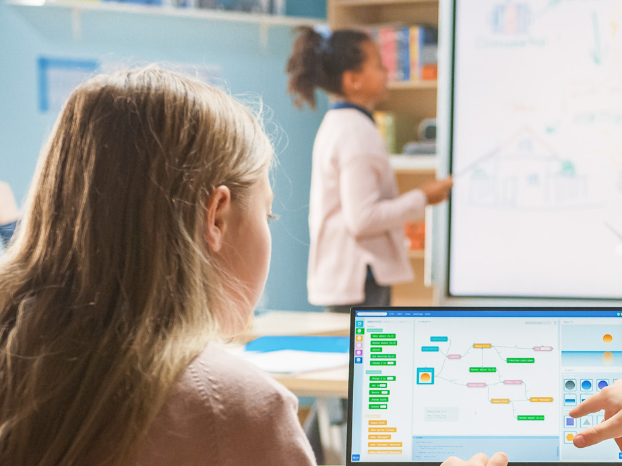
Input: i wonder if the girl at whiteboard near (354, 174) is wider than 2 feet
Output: no
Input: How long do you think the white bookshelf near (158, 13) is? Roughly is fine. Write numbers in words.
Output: three feet
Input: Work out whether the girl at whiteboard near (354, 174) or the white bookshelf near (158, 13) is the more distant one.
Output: the white bookshelf
